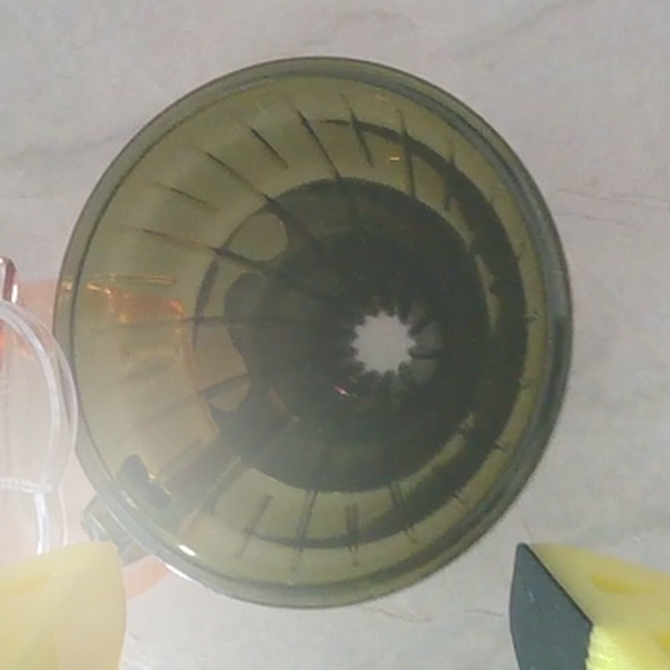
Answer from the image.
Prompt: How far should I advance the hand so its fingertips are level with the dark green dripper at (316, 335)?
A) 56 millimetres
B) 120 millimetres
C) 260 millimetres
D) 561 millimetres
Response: B

